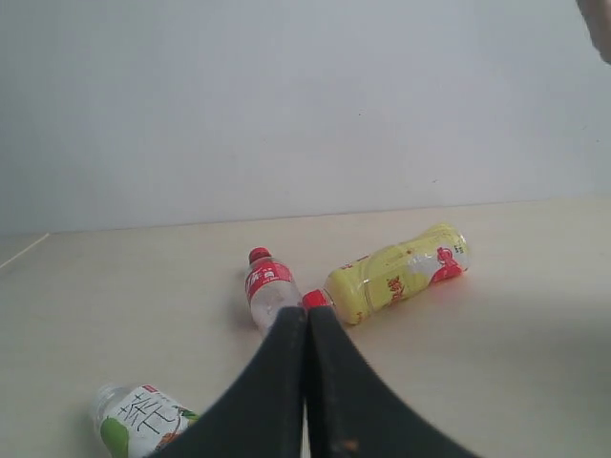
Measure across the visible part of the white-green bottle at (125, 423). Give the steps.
True span ~ 6.6 cm
Edges: (101, 438), (170, 398)
Span in pixels = sqrt((170 - 101)**2 + (438 - 398)**2) = 80 px
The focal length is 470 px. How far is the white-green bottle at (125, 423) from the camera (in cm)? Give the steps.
Depth = focal length * true span / span in pixels = 470 * 6.6 / 80 = 38.8 cm
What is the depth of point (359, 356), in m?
0.092
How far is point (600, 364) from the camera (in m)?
0.405
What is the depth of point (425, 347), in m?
0.470
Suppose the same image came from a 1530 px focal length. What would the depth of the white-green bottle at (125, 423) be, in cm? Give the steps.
Depth = focal length * true span / span in pixels = 1530 * 6.6 / 80 = 126.2 cm
